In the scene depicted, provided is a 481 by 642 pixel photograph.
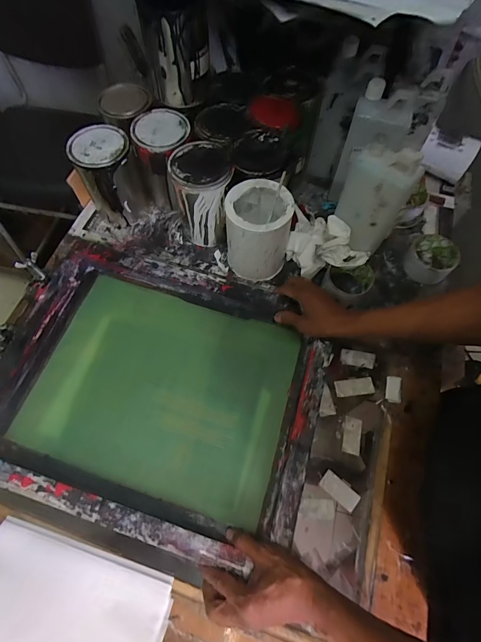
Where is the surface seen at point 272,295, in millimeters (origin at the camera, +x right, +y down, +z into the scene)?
(55, -45, 576)

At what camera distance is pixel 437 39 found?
52.6 cm

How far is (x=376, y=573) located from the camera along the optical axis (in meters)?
0.438

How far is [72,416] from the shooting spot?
504 millimetres

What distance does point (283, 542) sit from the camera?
1.398 feet

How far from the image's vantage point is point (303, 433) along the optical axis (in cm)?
48.4

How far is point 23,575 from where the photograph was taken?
428 mm

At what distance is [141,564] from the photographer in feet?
1.450

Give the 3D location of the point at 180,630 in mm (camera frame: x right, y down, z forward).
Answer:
(-74, 382, 409)

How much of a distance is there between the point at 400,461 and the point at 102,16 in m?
1.183

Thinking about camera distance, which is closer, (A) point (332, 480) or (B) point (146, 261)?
(A) point (332, 480)

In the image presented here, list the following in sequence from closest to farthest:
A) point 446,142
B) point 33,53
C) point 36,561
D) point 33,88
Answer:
point 36,561 → point 446,142 → point 33,53 → point 33,88

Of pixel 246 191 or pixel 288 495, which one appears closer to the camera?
pixel 288 495

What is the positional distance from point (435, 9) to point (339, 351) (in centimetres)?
45.3

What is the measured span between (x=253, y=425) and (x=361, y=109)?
0.539 m

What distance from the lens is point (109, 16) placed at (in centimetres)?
82.2

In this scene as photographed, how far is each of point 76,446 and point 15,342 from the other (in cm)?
19.8

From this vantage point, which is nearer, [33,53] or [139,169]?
[139,169]

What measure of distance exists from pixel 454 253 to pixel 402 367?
0.764 ft

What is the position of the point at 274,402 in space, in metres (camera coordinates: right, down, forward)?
(0.055, 0.130, 0.531)

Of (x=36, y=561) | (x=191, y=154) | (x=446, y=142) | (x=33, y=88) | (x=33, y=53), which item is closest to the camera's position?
(x=36, y=561)

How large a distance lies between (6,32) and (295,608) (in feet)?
4.283

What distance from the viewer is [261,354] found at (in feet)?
1.852
